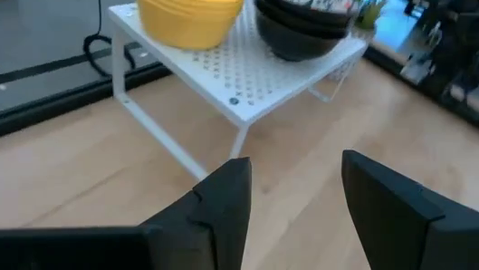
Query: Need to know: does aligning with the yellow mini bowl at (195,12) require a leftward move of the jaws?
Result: Yes
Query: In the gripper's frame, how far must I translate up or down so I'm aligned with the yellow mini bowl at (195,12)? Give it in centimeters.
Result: You'd move 4.8 cm up.
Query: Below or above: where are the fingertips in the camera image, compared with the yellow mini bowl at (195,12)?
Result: In the camera image, the fingertips are below the yellow mini bowl at (195,12).
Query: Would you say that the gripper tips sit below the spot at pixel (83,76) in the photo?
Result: Yes.
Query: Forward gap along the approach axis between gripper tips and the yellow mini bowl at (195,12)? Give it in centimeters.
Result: Something like 19.4 cm.
